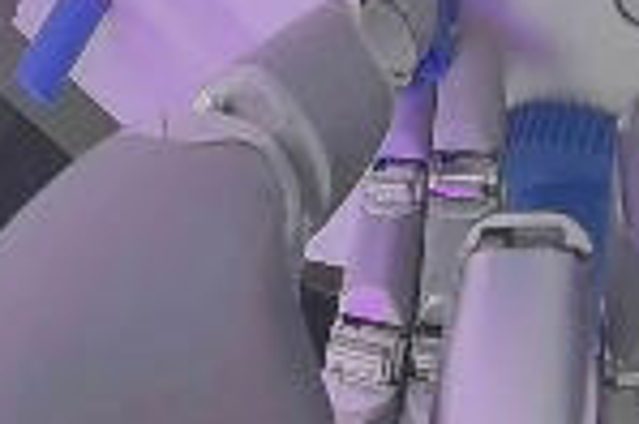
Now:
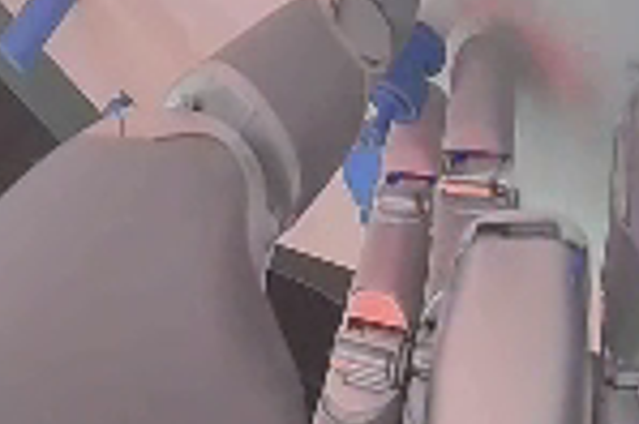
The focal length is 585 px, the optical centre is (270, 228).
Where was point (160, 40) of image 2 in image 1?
[217, 42]
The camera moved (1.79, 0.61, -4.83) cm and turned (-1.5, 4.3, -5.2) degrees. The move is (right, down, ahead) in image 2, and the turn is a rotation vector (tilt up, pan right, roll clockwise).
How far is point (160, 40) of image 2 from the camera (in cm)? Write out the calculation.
In image 1: (217, 42)
Lens distortion: too large to triangulate
Depth ≈ 22.5 cm
